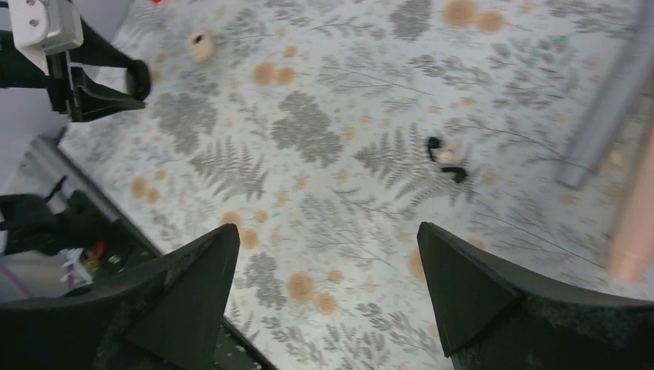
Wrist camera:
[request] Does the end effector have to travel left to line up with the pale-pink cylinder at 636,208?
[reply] No
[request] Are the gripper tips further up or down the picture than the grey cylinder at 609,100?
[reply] Down
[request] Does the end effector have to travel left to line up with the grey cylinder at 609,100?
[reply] No
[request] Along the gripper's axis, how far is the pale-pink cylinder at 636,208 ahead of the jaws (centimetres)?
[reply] About 10.2 cm
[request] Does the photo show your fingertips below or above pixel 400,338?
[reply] Above
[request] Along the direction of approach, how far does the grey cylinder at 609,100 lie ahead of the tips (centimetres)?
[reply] About 19.6 cm
